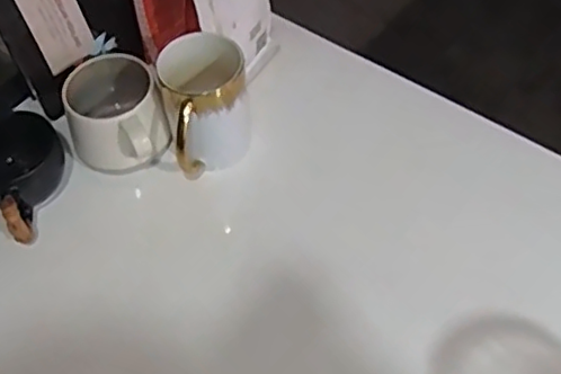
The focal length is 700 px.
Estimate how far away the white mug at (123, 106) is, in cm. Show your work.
Opposite edges: (98, 56), (131, 171)
Physical size: about 10.6 cm
Apparent size = sqrt((131 - 98)^2 + (171 - 56)^2) = 120 px
Distance = focal length * physical size / apparent size = 700 * 10.6 / 120 = 61.8 cm
